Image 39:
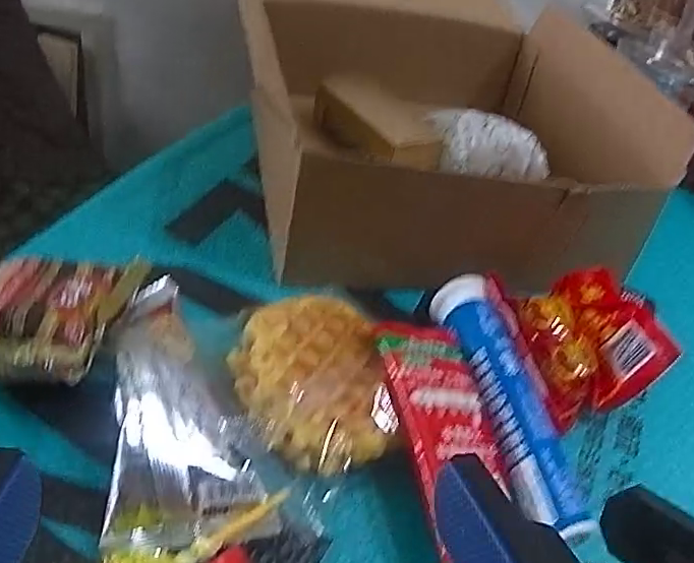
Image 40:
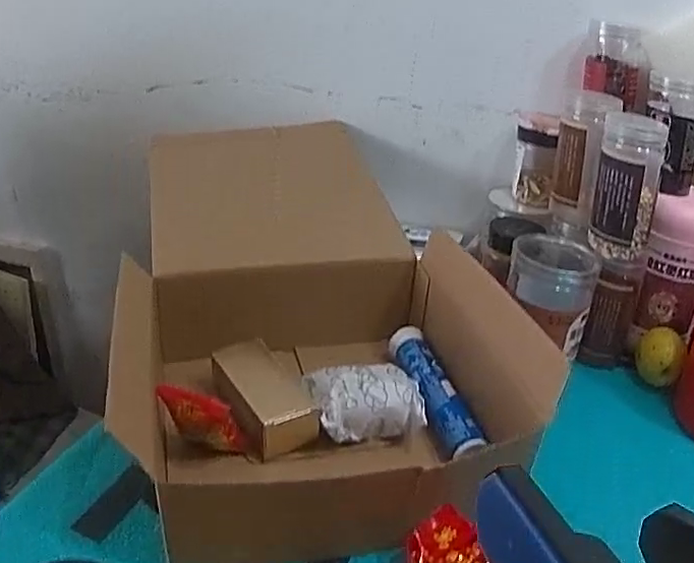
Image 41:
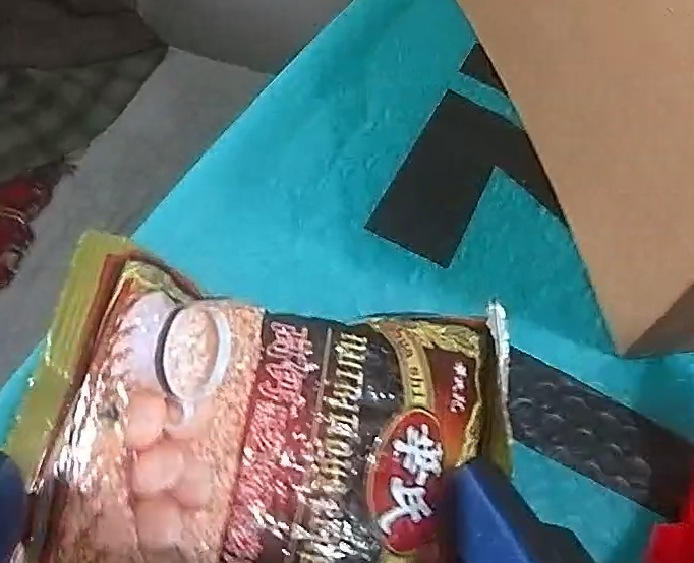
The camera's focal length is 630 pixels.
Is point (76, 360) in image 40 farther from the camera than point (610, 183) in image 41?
yes

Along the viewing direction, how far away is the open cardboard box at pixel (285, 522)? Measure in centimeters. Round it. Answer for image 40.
around 33 cm

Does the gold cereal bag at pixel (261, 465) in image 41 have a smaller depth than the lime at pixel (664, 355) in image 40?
yes

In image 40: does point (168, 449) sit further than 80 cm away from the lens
no

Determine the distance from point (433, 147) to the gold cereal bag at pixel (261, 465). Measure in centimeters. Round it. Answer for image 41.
around 12 cm

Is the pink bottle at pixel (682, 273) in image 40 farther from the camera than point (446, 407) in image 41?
yes

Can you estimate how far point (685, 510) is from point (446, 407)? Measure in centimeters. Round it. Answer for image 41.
around 9 cm

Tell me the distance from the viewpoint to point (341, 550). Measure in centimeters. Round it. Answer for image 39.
around 23 cm

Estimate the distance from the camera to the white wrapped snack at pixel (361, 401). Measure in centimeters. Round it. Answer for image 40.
around 44 cm

